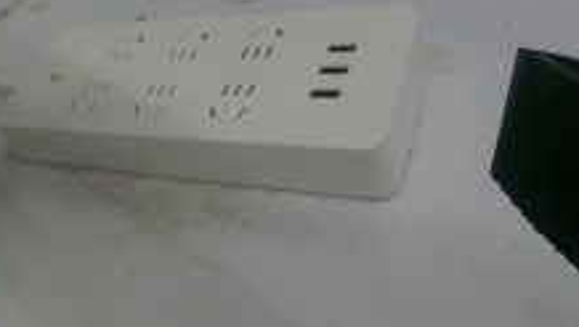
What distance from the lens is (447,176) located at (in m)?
0.23

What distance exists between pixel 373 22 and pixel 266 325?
137mm

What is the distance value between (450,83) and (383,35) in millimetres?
38

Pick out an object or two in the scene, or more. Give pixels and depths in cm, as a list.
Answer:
- long white plastic power strip [224, 99]: 25.3 cm

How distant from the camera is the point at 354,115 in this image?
0.23 meters

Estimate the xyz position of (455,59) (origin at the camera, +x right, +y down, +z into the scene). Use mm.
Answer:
(74, -48, 276)

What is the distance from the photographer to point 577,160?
3.31 inches

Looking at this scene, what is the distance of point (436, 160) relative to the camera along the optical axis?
0.792ft

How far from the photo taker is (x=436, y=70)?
27.5 centimetres

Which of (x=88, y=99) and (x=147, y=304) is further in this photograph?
(x=88, y=99)

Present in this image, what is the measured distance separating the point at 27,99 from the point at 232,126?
0.13m

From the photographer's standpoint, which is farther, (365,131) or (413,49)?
(413,49)

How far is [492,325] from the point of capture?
0.642 feet

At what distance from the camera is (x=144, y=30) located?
31.2cm

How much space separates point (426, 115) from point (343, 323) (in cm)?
9.8

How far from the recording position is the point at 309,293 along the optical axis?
21.6 centimetres

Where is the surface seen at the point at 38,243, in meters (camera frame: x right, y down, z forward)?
(-0.120, 0.039, 0.266)

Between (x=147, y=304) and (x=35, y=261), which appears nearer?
(x=147, y=304)
